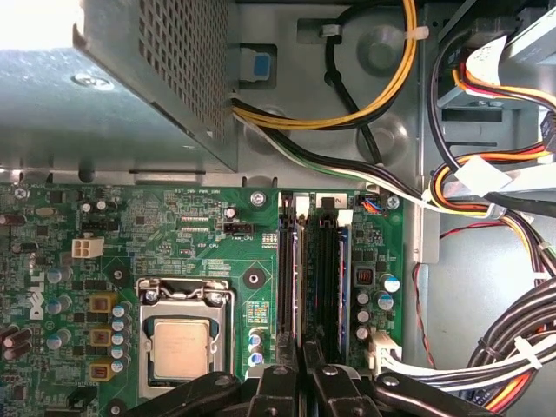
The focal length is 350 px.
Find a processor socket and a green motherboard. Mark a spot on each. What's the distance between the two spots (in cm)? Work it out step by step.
Processor socket: at (177, 347), depth ~ 18.3 cm
Green motherboard: at (174, 235), depth ~ 18.9 cm
Gap in the image plane ~ 6.0 cm
Depth gap = 18.9 - 18.3 = 0.6 cm
Straight-line distance = sqrt(gap in the image plane**2 + depth gap**2) = sqrt(6.0**2 + 0.6**2) = 6.0 cm
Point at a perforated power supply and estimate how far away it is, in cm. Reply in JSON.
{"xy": [130, 77], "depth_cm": 6.2}
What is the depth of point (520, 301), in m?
0.137
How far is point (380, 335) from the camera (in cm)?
17.3
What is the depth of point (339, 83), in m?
0.195
